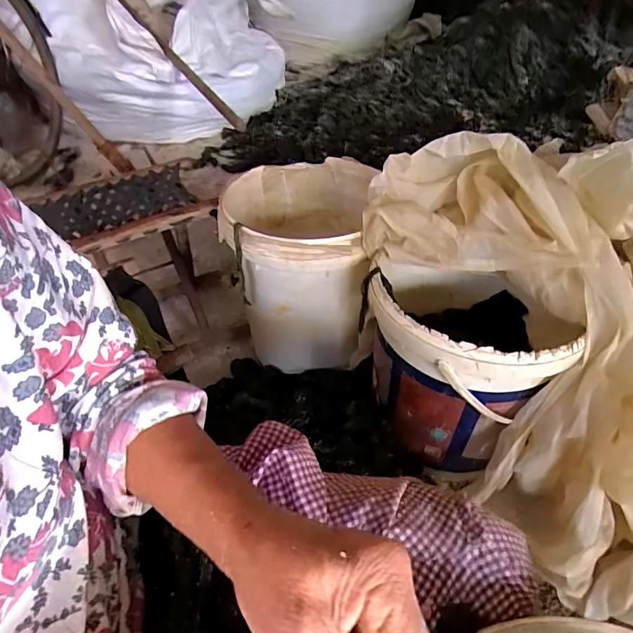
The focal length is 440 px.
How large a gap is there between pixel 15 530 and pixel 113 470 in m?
0.054

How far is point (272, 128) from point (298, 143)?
4.31 inches

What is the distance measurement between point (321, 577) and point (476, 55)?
245.6 cm

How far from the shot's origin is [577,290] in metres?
0.569

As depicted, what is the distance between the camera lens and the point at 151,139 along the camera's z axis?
1.423 metres

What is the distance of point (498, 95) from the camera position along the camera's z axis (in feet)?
7.092

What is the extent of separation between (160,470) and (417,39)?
2629 mm

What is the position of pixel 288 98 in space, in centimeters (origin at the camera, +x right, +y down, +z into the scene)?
(-10.0, -78.9, 160.7)

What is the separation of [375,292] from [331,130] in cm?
103.3

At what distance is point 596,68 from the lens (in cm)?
207.1

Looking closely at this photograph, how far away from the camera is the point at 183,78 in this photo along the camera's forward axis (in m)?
1.280

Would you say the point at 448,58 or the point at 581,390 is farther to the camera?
the point at 448,58

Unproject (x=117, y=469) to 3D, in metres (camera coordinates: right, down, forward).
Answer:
(-0.114, 0.088, 0.255)

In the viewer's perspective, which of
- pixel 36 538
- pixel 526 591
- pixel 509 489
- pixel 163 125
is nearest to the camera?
pixel 36 538

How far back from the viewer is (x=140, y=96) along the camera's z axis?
1332 mm

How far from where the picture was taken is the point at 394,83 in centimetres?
205.3

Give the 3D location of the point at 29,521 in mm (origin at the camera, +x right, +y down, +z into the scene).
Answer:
(-137, 98, 213)

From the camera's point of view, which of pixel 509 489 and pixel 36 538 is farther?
pixel 509 489

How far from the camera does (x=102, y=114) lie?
4.490 ft

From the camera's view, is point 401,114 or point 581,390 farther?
point 401,114

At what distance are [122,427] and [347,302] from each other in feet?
1.758

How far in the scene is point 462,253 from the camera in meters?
0.629

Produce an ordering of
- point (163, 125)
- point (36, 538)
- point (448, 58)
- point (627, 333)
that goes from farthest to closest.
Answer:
point (448, 58)
point (163, 125)
point (627, 333)
point (36, 538)
